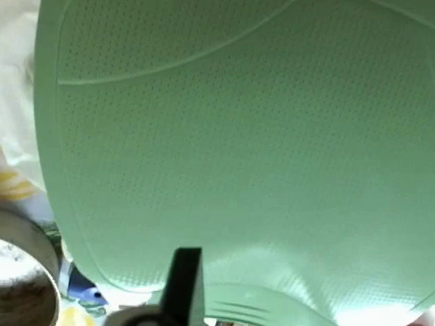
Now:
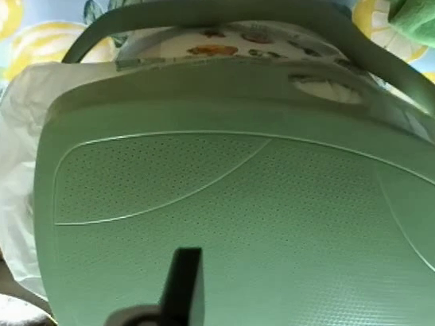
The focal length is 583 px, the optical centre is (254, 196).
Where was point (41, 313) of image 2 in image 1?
[33, 267]
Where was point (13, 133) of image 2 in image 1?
out of view
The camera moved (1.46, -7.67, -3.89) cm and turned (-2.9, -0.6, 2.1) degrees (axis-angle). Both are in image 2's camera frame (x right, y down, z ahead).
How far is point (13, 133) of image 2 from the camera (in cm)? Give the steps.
Match in image 1: out of view, so can't triangulate
Estimated depth ≈ 30.2 cm
